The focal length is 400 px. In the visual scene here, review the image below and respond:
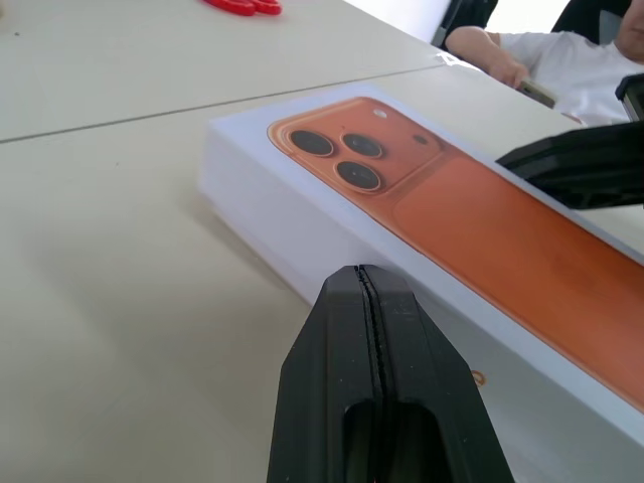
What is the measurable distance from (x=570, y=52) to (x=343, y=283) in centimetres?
113.5

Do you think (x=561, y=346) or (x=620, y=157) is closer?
(x=561, y=346)

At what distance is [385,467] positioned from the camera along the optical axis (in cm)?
6.3

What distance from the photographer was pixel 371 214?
0.368 feet

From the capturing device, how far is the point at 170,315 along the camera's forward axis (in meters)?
0.121

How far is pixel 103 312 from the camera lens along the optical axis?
0.115 meters

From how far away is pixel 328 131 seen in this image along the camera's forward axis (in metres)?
0.142

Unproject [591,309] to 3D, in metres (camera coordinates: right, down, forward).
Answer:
(0.076, 0.018, 0.109)

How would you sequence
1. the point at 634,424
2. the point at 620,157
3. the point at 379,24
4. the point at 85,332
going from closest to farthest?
the point at 634,424 → the point at 85,332 → the point at 620,157 → the point at 379,24

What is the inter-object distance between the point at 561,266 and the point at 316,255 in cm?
7.7

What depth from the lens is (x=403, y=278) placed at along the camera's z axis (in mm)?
91

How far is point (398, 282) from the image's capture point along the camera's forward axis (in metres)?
0.088

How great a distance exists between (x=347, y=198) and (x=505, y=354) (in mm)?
58

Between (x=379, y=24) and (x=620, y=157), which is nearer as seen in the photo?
(x=620, y=157)

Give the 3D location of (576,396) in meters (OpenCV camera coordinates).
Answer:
(0.058, 0.034, 0.088)

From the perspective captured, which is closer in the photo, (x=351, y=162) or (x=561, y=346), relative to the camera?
(x=561, y=346)

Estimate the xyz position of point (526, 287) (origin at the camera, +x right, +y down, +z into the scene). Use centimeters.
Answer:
(5.6, 1.2, 10.8)

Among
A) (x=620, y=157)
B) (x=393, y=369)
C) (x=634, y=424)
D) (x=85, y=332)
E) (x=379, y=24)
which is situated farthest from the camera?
(x=379, y=24)

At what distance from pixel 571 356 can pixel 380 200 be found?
0.063 m

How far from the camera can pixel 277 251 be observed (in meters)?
0.135

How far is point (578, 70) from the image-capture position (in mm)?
912

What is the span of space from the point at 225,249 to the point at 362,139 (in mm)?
65

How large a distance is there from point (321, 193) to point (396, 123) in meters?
0.070
